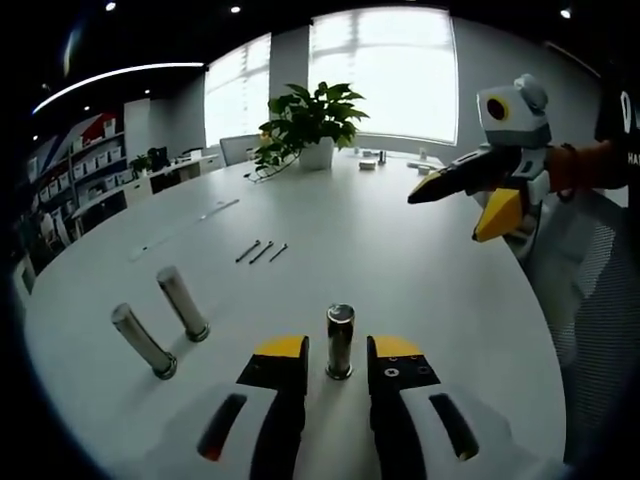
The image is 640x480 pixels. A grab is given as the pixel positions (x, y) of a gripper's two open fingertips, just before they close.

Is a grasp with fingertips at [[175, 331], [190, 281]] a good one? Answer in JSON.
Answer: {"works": true}

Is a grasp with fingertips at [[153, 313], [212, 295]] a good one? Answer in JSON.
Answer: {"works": true}

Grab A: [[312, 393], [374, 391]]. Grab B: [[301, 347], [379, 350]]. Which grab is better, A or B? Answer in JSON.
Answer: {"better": "B", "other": "misses"}

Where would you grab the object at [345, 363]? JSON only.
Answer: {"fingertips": [[297, 364], [378, 328]]}

